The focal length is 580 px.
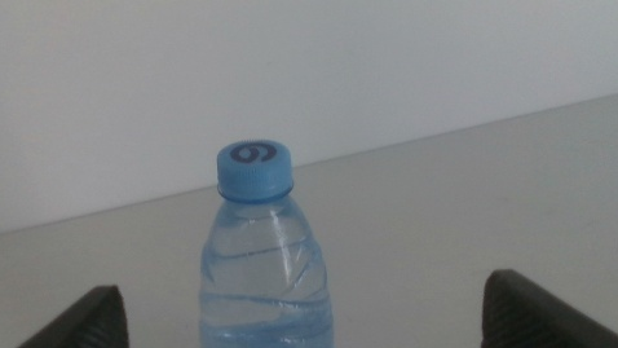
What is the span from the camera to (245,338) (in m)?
0.273

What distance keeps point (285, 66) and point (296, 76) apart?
1.6 cm

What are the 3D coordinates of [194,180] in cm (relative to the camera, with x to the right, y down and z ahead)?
(-11.0, 0.6, 55.8)

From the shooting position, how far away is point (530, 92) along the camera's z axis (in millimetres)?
672

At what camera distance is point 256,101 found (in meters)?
0.545

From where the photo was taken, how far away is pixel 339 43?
1.808ft

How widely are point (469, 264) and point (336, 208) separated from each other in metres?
0.130

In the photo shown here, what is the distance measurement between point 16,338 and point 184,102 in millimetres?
233

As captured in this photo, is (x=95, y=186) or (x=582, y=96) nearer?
(x=95, y=186)

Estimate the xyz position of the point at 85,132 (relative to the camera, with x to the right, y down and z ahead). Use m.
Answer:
(-0.191, -0.035, 0.498)

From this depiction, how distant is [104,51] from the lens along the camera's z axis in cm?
47.3

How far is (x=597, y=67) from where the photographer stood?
27.31 inches

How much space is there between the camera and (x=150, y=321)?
397 millimetres

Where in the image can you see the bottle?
[261, 277]

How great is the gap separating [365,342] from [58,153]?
1.002ft

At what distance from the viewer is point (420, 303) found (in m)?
0.406

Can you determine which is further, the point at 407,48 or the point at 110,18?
the point at 407,48

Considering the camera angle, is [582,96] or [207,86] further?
[582,96]
